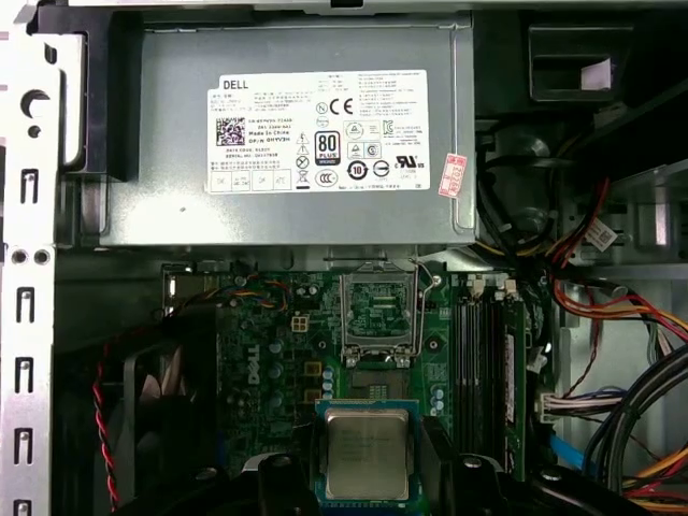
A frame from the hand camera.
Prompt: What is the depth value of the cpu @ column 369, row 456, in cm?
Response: ~14.9 cm

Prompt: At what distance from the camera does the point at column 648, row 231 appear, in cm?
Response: ~29.1 cm

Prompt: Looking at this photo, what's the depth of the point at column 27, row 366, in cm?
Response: ~13.2 cm

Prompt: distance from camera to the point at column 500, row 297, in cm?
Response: ~27.7 cm

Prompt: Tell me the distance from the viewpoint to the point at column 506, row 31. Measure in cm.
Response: ~15.6 cm

